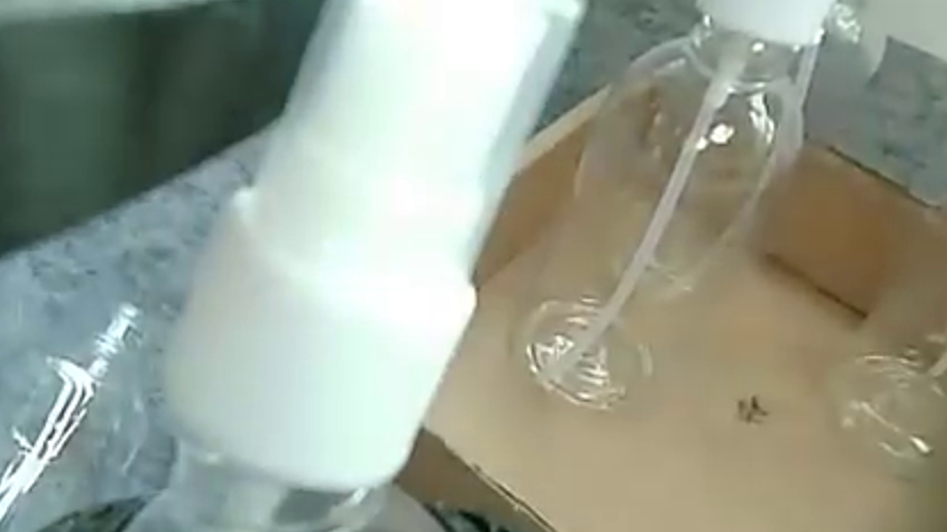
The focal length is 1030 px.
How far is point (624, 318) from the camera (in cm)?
27.6
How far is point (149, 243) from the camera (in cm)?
29.0
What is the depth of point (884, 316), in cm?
29.1
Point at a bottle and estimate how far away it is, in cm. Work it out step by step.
Location: (697, 129)
Edge pixels: (647, 55), (797, 146)
Size in the image = sqrt((797 - 647)^2 + (146 - 55)^2) = 175 px
Actual size ≈ 3.5 cm
Depth = focal length * actual size / size in the image = 1030 * 3.5 / 175 = 20.6 cm
